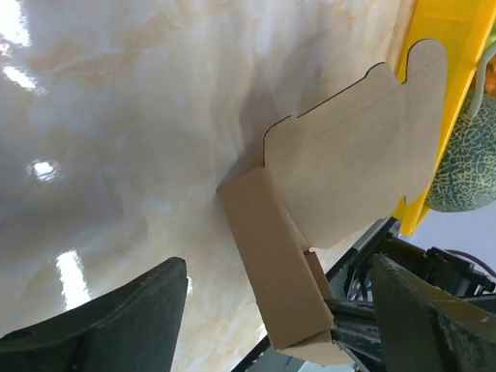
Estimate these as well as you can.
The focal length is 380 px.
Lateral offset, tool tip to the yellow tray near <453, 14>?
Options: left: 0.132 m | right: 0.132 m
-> right: 0.132 m
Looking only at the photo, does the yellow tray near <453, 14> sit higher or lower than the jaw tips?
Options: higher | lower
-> higher
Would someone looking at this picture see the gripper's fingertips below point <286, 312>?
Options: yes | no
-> no
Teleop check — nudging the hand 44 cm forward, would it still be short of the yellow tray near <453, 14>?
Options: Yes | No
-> No
